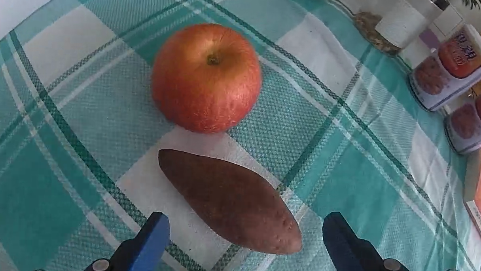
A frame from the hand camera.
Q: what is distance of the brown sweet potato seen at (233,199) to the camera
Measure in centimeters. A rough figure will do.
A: 12 centimeters from the camera.
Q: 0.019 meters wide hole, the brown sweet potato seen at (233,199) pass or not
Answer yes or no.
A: no
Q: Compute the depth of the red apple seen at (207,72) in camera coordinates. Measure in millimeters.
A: It's 117 millimeters away.
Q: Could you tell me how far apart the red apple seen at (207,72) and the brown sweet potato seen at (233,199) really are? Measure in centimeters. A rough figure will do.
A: Straight line: 6 centimeters.
